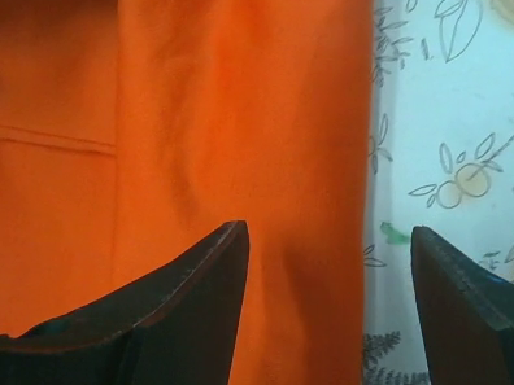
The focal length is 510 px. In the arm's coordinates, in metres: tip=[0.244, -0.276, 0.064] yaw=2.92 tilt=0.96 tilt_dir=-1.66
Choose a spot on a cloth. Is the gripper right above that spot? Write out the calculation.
Cloth: pixel (127, 112)
Spot straight below the gripper: (343, 231)
Error right in the picture ≈ -0.078 m
Error up in the picture ≈ 0.043 m
Picture right, in the arm's axes = (cos(yaw), sin(yaw)) = (cos(2.92), sin(2.92)) = (-0.976, 0.220)
Picture up, in the arm's axes = (-sin(yaw), cos(yaw)) = (-0.220, -0.976)
Move = error right × picture right + error up × picture up = -0.078 × (-0.976, 0.220) + 0.043 × (-0.220, -0.976) = (0.067, -0.059) m
New position = tip + move = (0.244, -0.276) + (0.067, -0.059) = (0.311, -0.335) m
Distance to move = √(0.067² + (-0.059)²) = 0.089 m
Lined up (within 0.02 m)? 0.089 ≥ 0.02, so no
